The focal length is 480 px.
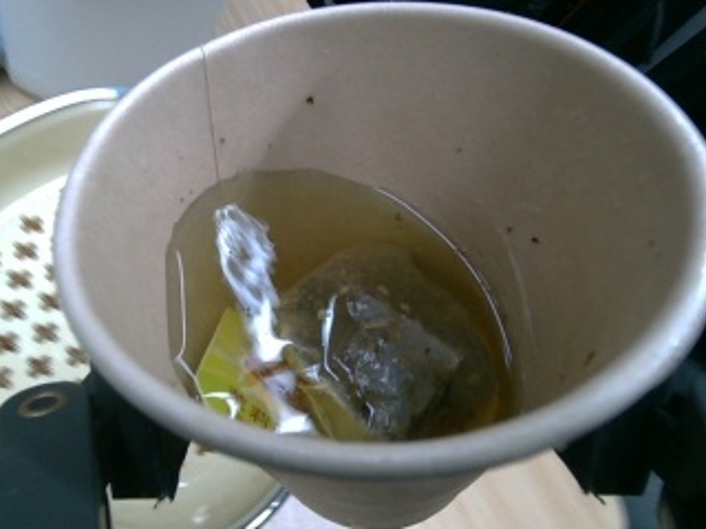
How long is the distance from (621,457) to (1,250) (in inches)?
6.92

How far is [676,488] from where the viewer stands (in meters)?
0.070

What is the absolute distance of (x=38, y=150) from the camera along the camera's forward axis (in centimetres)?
15.9

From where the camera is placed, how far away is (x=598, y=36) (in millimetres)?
1549

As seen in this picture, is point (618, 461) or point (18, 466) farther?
point (618, 461)

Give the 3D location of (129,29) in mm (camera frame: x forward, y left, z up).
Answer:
(282, 137, 144)

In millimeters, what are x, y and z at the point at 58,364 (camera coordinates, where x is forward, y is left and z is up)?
(143, 92, -32)

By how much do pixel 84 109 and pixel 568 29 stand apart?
6.949 feet

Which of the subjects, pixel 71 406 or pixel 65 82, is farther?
pixel 65 82

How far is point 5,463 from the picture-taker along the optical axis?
5.2cm

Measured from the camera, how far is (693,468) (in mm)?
65

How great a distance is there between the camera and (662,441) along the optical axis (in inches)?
2.82

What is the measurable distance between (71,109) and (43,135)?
1.4cm

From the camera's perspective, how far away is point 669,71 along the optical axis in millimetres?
1780

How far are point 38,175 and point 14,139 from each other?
16 mm

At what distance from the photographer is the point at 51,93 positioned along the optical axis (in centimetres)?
29.7

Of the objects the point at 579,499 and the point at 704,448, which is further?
the point at 579,499

